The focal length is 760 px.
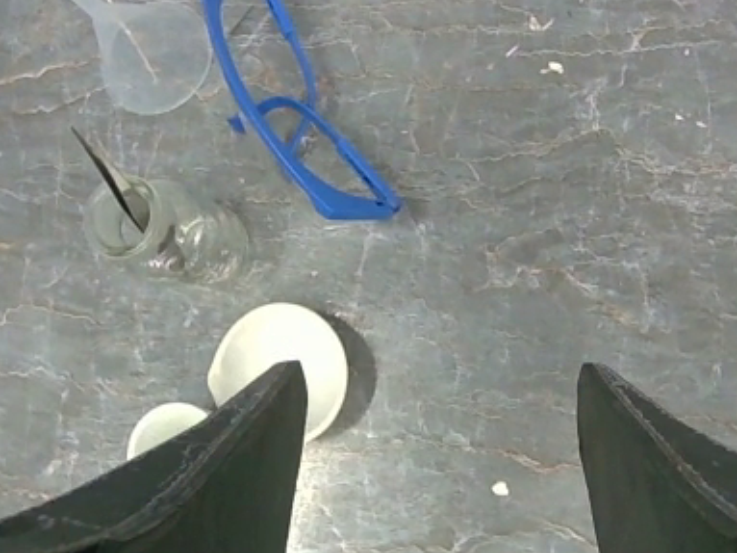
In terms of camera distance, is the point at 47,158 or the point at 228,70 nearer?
the point at 228,70

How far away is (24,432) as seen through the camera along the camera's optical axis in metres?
0.40

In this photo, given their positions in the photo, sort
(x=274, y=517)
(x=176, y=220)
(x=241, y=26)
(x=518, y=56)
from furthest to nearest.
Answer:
(x=241, y=26), (x=518, y=56), (x=176, y=220), (x=274, y=517)

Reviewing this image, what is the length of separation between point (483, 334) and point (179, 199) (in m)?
0.15

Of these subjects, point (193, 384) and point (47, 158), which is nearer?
point (193, 384)

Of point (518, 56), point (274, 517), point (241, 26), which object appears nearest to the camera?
point (274, 517)

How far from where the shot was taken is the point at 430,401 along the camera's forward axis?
0.35m

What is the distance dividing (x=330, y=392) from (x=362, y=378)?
0.080ft

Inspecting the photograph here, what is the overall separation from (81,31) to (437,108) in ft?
0.68

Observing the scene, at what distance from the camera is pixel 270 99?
0.37m

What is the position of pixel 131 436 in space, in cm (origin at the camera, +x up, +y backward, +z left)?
(-7.2, -35.0, 10.5)

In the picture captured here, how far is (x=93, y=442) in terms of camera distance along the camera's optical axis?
1.288 ft

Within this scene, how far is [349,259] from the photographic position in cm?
37.3

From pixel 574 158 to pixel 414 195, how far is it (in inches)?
3.12

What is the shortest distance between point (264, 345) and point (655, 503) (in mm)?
281

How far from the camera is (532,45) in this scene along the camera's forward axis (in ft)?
1.20

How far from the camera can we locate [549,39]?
36.4 cm

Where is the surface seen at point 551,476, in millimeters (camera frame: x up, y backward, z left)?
(-91, -335, -83)

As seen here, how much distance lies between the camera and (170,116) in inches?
16.09

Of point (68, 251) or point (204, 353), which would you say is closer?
point (204, 353)

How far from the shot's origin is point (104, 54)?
0.42 metres

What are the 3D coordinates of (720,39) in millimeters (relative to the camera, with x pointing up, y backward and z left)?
(114, -343, -169)

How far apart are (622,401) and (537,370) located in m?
0.23
